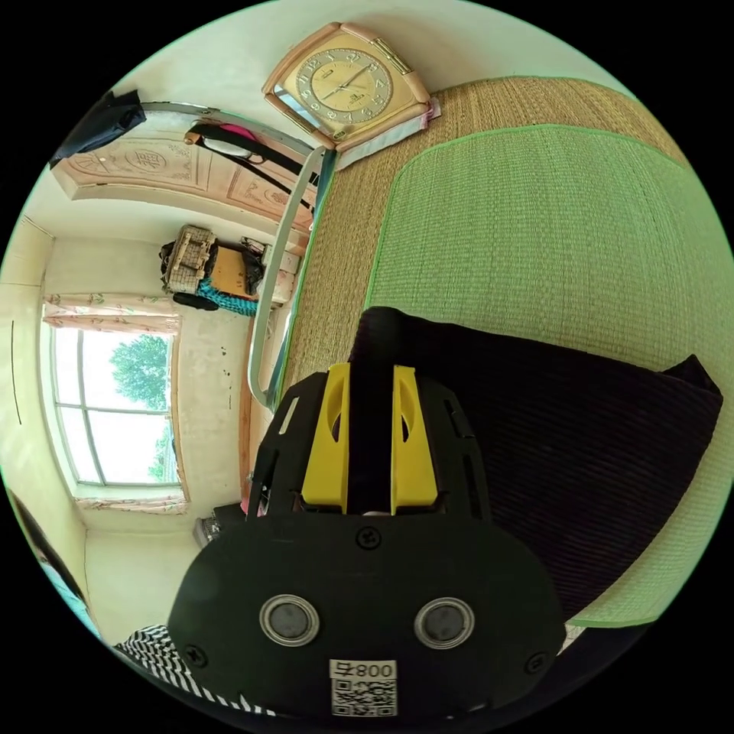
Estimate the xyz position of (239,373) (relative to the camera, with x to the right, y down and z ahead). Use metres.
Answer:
(-1.620, -0.011, 2.393)

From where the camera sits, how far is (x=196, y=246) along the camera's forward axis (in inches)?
44.86

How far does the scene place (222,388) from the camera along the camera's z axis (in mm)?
2276

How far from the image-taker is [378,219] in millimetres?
349

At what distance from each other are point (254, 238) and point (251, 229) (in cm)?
15.8

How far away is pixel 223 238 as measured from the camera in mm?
1357

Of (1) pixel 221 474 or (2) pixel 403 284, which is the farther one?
(1) pixel 221 474

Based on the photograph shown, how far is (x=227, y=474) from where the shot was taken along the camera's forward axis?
2.479 meters

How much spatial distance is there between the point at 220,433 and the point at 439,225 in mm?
3086

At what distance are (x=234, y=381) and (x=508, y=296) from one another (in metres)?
2.851

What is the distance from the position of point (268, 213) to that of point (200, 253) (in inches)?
24.43

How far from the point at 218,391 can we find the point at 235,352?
1.716 ft

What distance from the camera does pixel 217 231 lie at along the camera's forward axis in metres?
1.224

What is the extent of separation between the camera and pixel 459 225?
0.793 ft

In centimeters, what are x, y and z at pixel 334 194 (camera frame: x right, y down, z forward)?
(-9.5, -49.1, 45.9)

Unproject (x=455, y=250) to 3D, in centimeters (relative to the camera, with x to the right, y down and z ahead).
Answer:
(11.7, -16.8, 24.8)

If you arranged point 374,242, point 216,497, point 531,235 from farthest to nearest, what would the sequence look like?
point 216,497, point 374,242, point 531,235

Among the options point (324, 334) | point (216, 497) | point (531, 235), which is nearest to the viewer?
point (531, 235)

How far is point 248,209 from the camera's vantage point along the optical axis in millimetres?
1092

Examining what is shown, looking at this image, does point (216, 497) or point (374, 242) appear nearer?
point (374, 242)

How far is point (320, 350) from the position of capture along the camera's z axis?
44.2 centimetres

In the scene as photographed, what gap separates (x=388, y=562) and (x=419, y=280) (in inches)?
12.37

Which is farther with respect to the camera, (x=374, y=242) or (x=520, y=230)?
(x=374, y=242)
